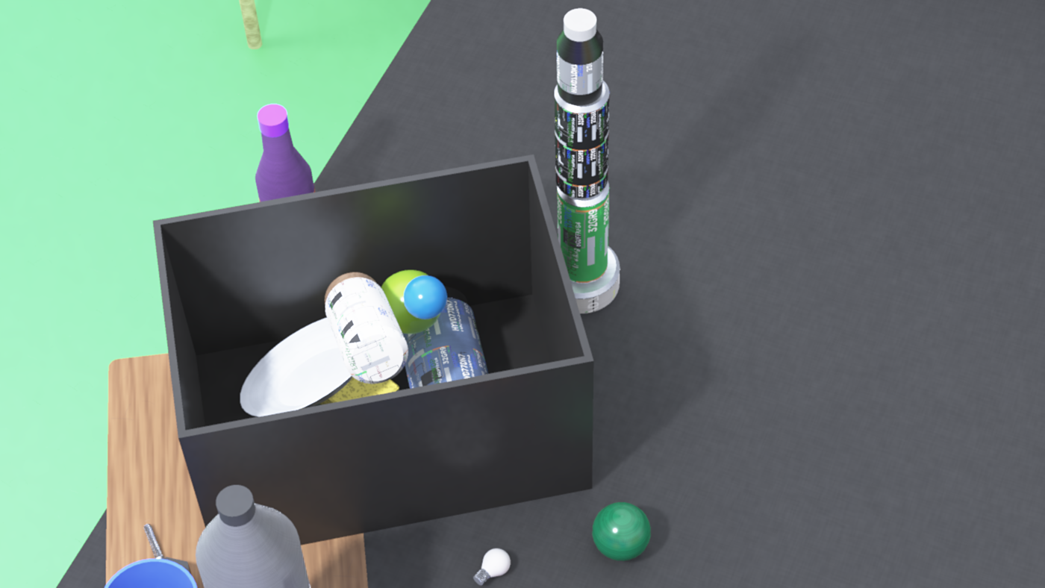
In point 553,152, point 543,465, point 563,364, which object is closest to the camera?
point 563,364

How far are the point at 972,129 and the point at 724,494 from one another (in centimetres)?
58.4

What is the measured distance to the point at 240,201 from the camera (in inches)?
133.54

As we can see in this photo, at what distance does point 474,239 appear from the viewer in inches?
76.67

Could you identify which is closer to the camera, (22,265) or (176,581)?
(176,581)

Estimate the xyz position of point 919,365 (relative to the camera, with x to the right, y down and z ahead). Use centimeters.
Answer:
(41.7, 7.5, 197.6)

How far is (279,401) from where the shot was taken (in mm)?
1902

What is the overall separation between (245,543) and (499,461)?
0.34 metres

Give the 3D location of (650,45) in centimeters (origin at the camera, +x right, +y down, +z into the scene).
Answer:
(15.5, -30.0, 227.5)

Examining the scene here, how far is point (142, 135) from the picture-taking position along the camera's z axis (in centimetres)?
349.6

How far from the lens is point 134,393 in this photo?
1.98m

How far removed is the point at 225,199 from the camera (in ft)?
11.14

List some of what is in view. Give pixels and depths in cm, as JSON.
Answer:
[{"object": "bulb", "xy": [493, 565], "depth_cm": 181.5}, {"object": "ball", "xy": [621, 531], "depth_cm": 180.0}]

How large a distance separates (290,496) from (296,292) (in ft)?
0.84

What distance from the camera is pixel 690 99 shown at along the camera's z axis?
2.22 m

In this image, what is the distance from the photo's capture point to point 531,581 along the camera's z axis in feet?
6.00

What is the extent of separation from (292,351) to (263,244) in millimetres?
133

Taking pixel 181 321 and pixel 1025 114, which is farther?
pixel 1025 114
